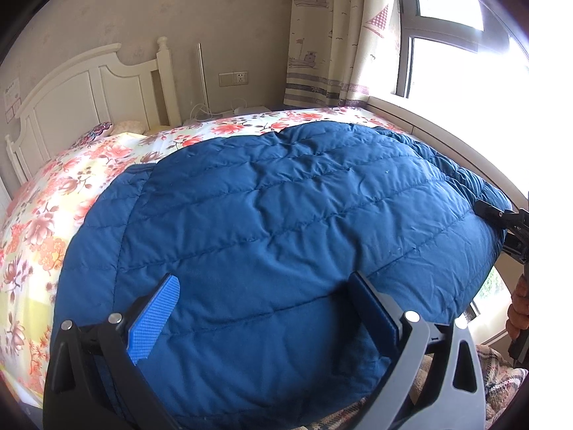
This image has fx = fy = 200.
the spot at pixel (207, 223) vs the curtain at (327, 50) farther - the curtain at (327, 50)
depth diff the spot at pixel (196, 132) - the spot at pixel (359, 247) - 32.5 cm
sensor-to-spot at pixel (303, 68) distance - 80.2 cm
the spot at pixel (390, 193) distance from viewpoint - 15.2 cm
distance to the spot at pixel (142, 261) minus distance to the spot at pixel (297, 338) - 3.4 cm
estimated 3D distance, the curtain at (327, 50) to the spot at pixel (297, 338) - 104.1 cm
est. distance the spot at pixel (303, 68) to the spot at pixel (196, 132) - 73.9 cm
